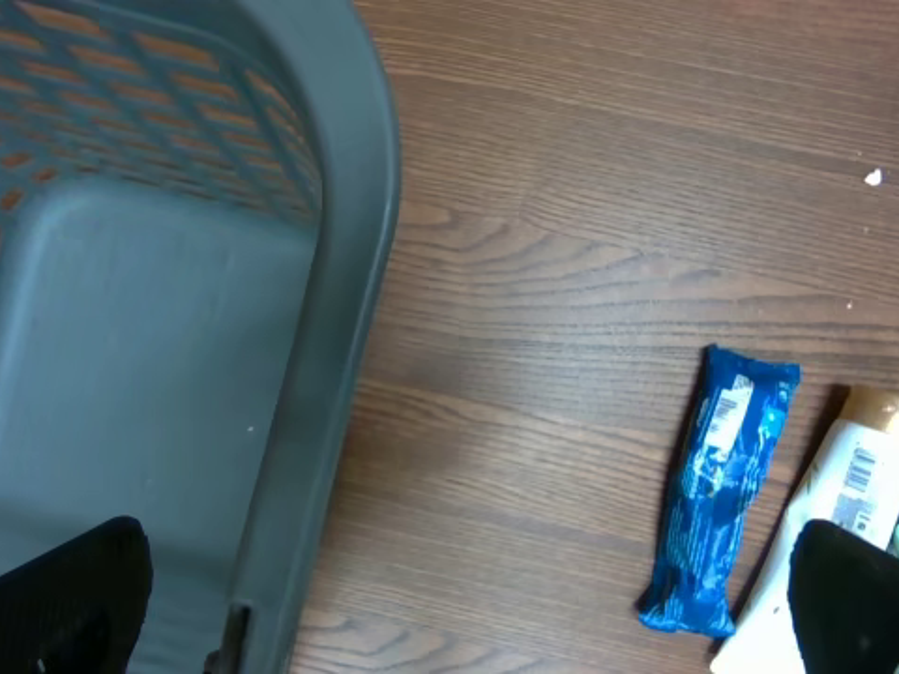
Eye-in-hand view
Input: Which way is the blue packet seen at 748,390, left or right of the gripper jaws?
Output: Right
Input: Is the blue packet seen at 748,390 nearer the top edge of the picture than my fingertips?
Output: Yes
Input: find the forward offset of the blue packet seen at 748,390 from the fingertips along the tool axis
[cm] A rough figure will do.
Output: Approximately 26 centimeters
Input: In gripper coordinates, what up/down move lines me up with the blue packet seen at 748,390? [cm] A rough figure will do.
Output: Down 13 centimeters
